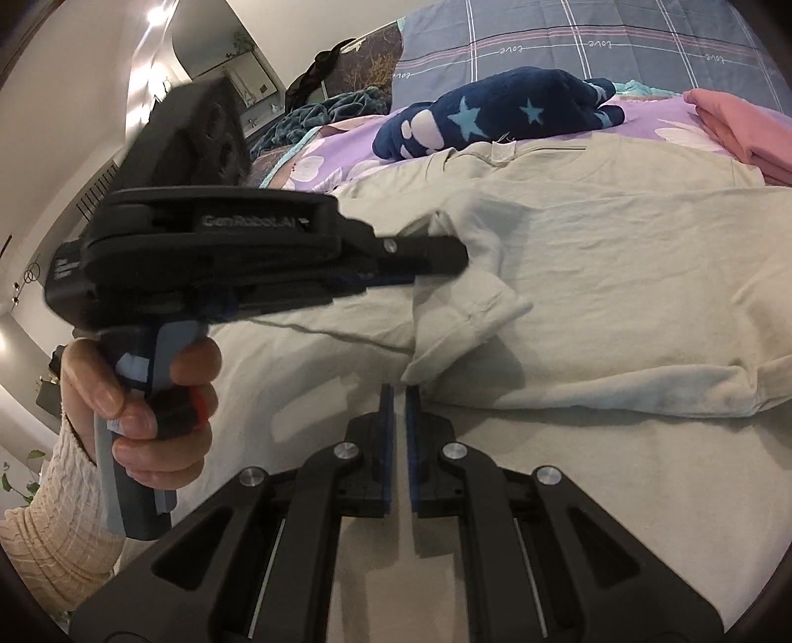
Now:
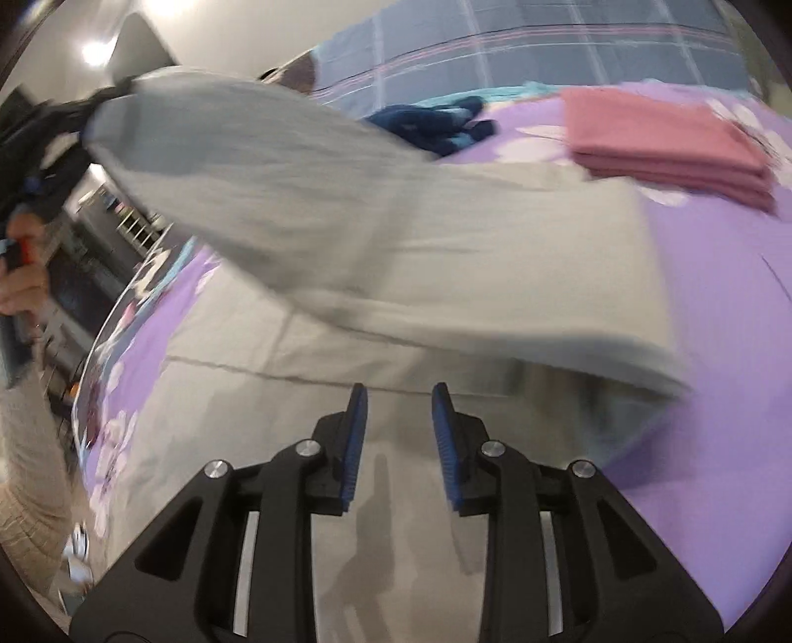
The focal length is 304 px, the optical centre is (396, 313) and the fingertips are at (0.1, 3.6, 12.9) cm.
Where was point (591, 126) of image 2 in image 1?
[752, 131]
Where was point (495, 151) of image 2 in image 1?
[654, 134]
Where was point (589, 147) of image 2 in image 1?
[760, 150]
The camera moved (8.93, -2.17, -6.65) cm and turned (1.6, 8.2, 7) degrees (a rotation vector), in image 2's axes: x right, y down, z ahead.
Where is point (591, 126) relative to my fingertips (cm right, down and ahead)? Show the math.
In image 1: (752, 131)
Lens distortion: too large to triangulate
Estimated depth ≈ 16.8 cm
Right of the camera ≈ 15.3 cm
Down from the camera ≈ -14.7 cm
From the fingertips = (right, down, depth) - fingertips = (15.3, -14.7, 16.8) - (0.1, 3.6, 12.9) = (15.2, -18.3, 3.9) cm
Between the fingers? no
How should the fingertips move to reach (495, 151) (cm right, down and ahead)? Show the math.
In image 1: (654, 134)
Lens distortion: too large to triangulate
Estimated depth ≈ 26.4 cm
Right of the camera ≈ 9.9 cm
Down from the camera ≈ -16.4 cm
From the fingertips = (right, down, depth) - fingertips = (9.9, -16.4, 26.4) - (0.1, 3.6, 12.9) = (9.8, -20.0, 13.5) cm
Between the fingers? no
